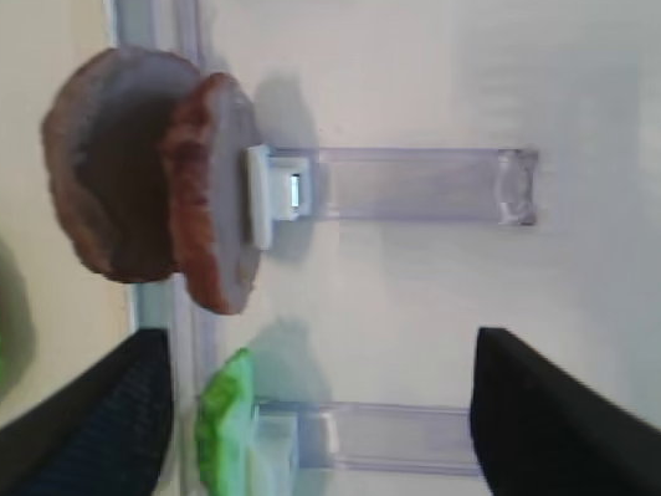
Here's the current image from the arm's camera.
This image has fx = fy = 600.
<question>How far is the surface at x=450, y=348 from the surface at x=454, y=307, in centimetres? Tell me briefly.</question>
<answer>My estimate is 2.1 cm.</answer>
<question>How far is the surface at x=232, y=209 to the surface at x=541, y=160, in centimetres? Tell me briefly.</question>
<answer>Looks like 14.2 cm.</answer>
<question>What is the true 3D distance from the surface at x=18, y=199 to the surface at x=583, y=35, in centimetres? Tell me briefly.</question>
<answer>My estimate is 27.0 cm.</answer>
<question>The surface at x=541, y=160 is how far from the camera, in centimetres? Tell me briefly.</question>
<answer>About 27.3 cm.</answer>
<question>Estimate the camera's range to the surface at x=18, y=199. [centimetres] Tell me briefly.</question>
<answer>Somewhere near 29.4 cm.</answer>
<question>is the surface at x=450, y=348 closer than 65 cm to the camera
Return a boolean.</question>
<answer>True</answer>
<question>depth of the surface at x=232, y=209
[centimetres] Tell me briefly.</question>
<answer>22.0 cm.</answer>
